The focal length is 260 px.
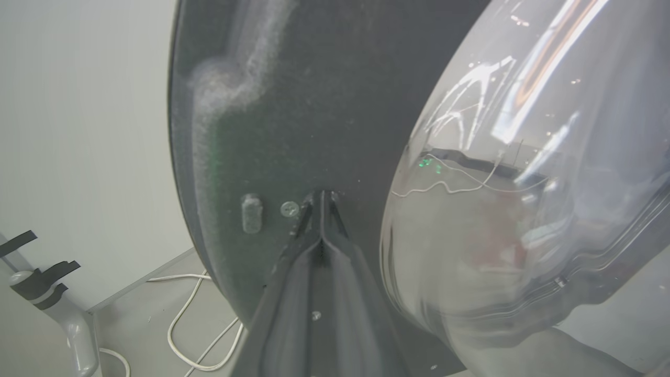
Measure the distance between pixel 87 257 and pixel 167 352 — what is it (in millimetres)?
296

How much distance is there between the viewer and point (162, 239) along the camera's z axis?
0.717 meters

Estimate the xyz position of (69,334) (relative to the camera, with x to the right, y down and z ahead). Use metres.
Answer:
(-0.619, 0.362, 0.561)

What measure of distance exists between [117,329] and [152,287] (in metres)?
0.132

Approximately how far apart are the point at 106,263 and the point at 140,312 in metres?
0.169

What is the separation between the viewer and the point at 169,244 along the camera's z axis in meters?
0.742

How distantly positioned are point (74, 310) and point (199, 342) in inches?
12.46

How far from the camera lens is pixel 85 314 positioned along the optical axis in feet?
1.989

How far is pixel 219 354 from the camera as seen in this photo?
567 mm

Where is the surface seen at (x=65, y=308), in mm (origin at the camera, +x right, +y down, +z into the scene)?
(-630, 300, 567)

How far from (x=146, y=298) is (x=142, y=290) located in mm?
42

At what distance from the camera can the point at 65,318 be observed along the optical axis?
56.1 centimetres

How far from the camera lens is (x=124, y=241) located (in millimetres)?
639

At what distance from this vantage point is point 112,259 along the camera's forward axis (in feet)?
2.080

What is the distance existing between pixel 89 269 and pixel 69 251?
3.09 inches

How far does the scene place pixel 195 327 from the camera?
62.9 centimetres

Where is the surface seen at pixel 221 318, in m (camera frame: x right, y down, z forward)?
(-0.284, 0.351, 0.645)

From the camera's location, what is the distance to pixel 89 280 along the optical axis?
1.997 feet
